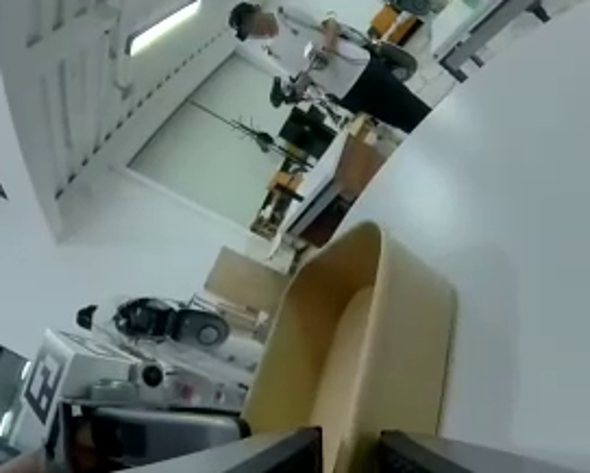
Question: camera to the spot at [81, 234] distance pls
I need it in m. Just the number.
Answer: 3.32

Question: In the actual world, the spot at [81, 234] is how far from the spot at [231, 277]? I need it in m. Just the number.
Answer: 1.70

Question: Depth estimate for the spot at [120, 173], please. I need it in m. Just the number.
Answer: 3.79

